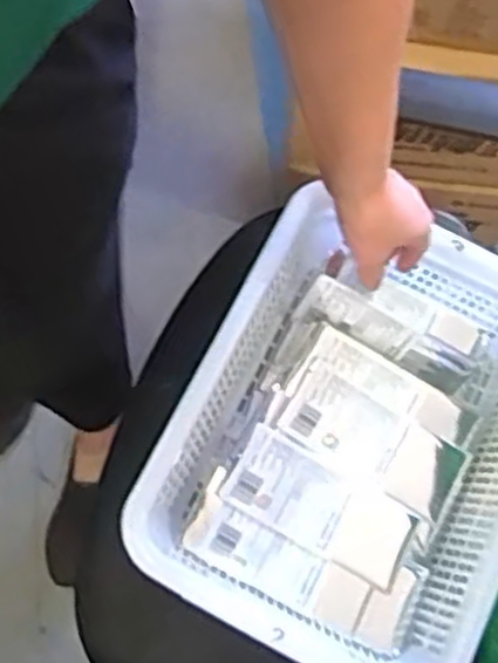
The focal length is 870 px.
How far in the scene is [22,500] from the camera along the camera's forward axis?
127.7 cm

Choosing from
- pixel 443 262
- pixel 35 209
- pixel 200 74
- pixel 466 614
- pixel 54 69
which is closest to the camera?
pixel 54 69

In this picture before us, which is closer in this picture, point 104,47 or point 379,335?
point 104,47

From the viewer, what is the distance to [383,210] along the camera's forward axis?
59.0 cm

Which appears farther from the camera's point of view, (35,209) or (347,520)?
(347,520)

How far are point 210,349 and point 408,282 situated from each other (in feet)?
0.690

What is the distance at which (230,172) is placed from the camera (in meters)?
1.491

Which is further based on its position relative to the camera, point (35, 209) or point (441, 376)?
point (441, 376)

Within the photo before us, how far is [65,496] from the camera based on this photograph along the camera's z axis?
1.267 metres

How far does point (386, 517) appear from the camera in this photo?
0.739 metres

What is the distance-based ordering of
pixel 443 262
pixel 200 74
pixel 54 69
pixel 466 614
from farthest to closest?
pixel 200 74
pixel 443 262
pixel 466 614
pixel 54 69

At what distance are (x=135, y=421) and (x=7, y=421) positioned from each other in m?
0.536

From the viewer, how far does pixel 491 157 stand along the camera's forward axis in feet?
3.837

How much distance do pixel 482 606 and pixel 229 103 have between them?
1055 millimetres

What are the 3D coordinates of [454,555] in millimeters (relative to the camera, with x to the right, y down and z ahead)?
(166, 181, 723)

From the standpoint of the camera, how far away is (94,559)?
79.1 centimetres

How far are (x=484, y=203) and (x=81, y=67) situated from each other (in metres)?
0.906

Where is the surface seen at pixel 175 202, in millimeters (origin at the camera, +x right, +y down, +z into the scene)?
(-126, -221, 1463)

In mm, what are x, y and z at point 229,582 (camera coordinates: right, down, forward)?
(-16, 196, 692)

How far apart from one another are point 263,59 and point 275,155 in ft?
0.620

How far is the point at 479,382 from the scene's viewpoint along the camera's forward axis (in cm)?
82.0

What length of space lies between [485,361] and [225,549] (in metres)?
0.300

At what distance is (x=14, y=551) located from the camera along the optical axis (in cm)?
124.6
